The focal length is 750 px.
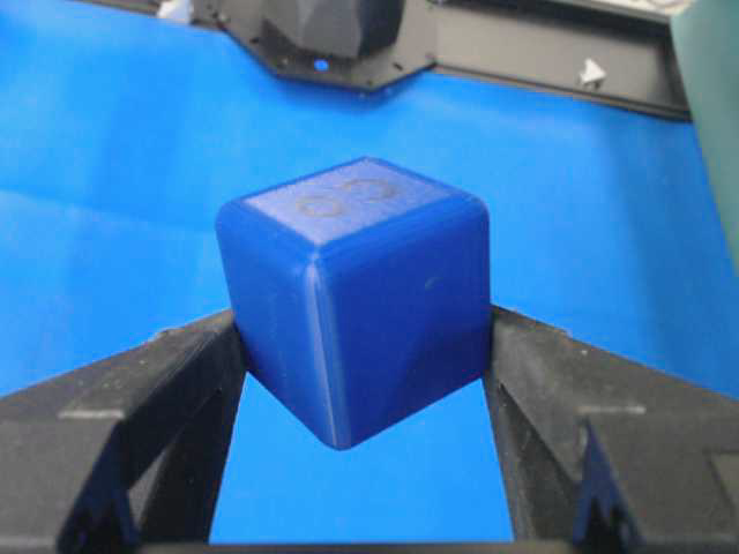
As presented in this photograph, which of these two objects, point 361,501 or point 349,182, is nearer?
point 349,182

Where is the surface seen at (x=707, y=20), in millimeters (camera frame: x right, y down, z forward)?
(334, -260, 729)

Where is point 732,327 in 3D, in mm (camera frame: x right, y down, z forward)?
(284, 32, 578)

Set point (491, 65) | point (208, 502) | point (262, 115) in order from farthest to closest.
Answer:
point (491, 65)
point (262, 115)
point (208, 502)

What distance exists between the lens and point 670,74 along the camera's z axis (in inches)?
29.33

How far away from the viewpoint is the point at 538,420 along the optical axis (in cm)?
10.8

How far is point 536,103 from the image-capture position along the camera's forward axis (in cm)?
67.5

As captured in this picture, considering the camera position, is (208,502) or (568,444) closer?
(568,444)

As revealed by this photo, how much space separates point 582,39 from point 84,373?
0.740 meters

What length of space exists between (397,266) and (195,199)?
460mm

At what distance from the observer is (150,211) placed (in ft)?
1.731

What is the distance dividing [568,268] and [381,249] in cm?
49.9

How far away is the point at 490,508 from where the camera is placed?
455mm

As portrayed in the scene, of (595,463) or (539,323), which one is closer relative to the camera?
(595,463)

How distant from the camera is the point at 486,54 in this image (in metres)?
0.700

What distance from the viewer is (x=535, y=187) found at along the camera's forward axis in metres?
0.619

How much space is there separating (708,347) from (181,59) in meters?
0.476

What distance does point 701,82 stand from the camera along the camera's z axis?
70.4 cm

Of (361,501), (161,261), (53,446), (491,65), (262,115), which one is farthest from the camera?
(491,65)

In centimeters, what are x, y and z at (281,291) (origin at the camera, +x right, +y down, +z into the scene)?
(-1.2, 0.1, 10.7)

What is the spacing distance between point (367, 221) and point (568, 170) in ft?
1.857

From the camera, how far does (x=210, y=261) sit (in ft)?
1.689

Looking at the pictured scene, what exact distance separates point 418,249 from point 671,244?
0.563 m
